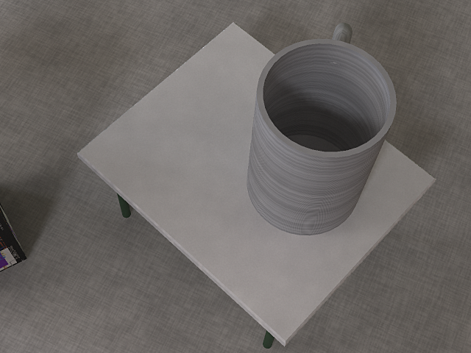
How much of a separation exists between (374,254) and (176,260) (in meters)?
0.140

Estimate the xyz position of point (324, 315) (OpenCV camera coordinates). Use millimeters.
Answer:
(60, 95, 512)

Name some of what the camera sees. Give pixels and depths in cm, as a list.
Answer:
- mug (318, 116): 44.4 cm

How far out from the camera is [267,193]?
41.2cm

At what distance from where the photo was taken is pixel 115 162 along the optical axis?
45.6 centimetres

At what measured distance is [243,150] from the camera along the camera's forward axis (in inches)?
18.23

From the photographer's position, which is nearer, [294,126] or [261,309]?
[261,309]

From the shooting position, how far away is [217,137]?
18.36 inches

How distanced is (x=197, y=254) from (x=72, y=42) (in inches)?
10.06

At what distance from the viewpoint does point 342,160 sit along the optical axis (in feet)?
1.168

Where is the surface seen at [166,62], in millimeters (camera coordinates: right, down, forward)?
(-55, -91, 599)

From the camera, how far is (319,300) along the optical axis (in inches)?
16.62

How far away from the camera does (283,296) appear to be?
423mm

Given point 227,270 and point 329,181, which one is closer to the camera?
point 329,181

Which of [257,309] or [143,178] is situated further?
[143,178]

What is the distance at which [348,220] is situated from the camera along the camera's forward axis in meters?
0.445

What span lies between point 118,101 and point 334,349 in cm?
24.7

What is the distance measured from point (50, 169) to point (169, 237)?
157 mm
